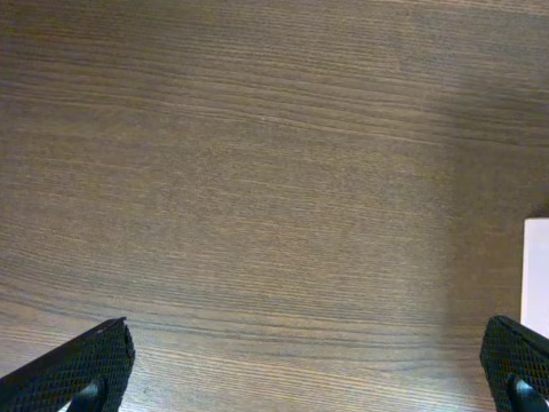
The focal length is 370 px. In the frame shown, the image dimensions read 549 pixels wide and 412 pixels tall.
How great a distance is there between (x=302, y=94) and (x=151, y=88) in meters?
0.117

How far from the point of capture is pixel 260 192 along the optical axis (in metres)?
0.281

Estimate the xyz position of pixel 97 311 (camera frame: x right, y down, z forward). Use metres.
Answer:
(-0.133, 0.081, 0.295)

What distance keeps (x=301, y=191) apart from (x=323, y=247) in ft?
0.146

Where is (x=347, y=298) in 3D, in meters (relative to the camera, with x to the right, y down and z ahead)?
(0.054, 0.067, 0.268)

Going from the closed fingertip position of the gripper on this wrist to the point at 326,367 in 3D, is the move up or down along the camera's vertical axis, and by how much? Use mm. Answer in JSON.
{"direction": "down", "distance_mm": 84}

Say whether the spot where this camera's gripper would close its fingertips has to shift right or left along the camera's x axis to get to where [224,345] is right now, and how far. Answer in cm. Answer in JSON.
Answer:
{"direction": "left", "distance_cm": 4.5}

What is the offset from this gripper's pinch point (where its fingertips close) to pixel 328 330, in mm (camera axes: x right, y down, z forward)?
(32, 57, 174)

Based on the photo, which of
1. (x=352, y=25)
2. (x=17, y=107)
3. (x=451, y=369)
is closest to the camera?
(x=451, y=369)

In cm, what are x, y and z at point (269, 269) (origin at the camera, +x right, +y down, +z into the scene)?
(-0.3, 4.7, 27.7)

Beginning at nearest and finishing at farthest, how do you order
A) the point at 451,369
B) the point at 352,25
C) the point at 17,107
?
1. the point at 451,369
2. the point at 352,25
3. the point at 17,107

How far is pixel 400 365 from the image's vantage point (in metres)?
0.260

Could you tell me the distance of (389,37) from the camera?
27.2cm

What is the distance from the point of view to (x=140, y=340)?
28.9cm

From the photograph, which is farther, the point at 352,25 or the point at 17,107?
the point at 17,107

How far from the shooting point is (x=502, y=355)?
8.1 cm

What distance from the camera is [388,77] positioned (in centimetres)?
27.1

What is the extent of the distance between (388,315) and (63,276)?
0.815 feet

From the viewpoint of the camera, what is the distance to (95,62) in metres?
0.305

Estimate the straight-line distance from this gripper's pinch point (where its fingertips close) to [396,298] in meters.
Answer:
0.190

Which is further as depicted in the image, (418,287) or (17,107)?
(17,107)

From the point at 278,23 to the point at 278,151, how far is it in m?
0.099

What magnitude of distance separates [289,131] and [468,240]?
0.506ft

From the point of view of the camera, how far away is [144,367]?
0.943ft

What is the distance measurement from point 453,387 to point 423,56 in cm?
24.4

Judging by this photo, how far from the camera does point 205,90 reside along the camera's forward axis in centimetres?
29.1

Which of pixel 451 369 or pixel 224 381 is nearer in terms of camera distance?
pixel 451 369
